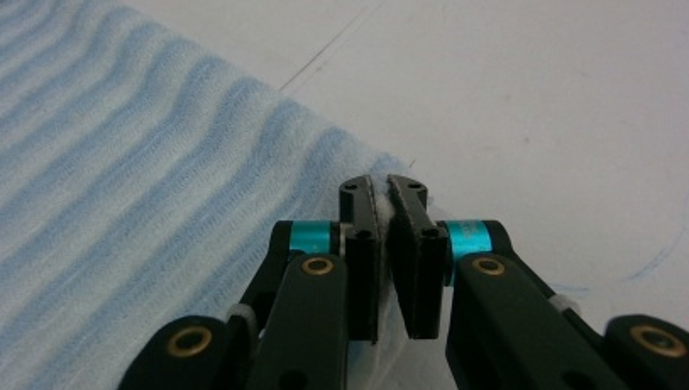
Q1. Which is at a greater distance from the camera, the spot at pixel (440, 155) or the spot at pixel (39, 51)? Reply in plain English.
A1. The spot at pixel (39, 51) is farther.

Q2. Quick one: depth of the spot at pixel (402, 148)? Use m. Reply in plain English.
A2. It's about 0.125 meters away.

Q3. For my depth test, please say which of the spot at pixel (446, 48) and the spot at pixel (347, 136) is the farther object. Reply in plain English.
A3. Probably the spot at pixel (446, 48).

